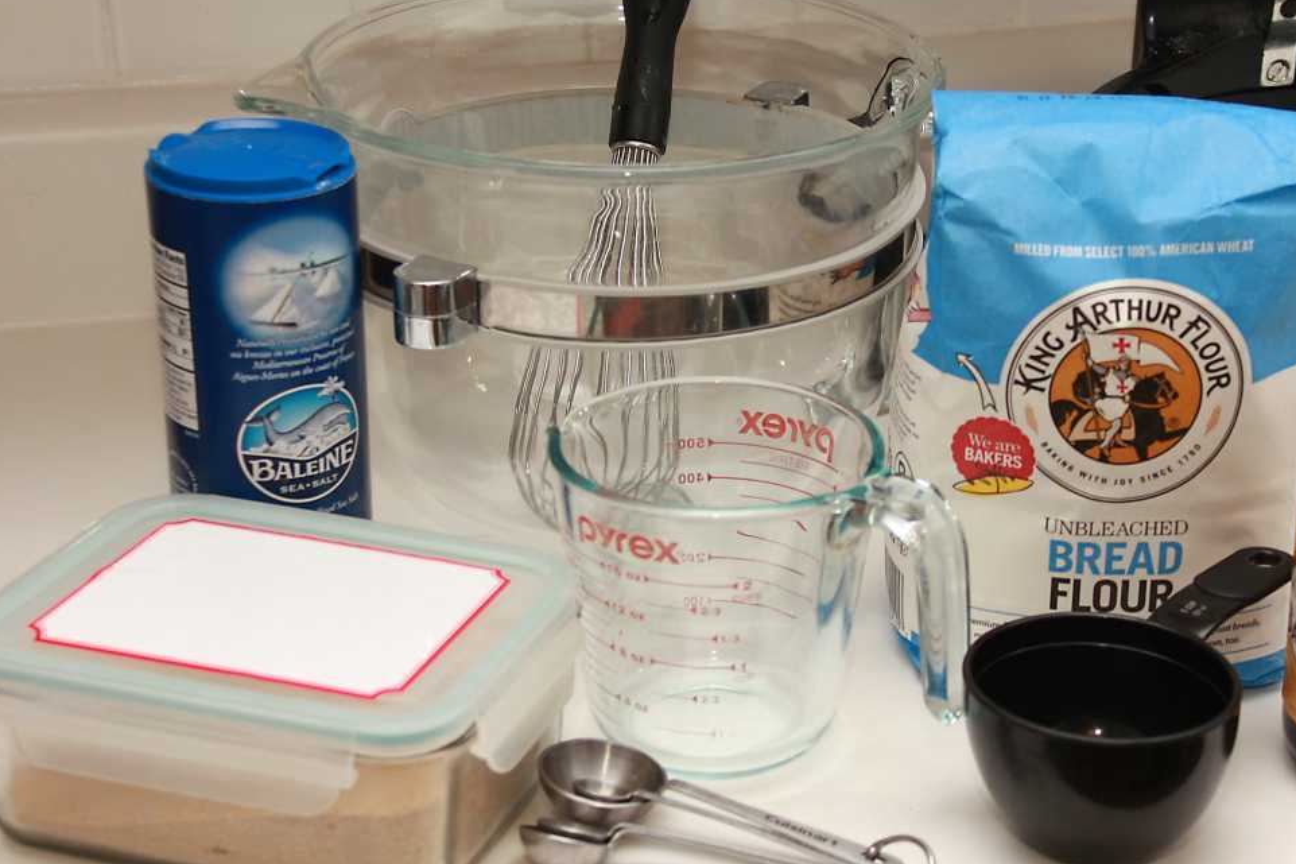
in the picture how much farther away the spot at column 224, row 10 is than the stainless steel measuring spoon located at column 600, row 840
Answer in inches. 15.2
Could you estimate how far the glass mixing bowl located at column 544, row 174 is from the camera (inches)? 42.9
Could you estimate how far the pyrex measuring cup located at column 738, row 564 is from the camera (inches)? 40.3
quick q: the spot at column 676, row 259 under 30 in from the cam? no
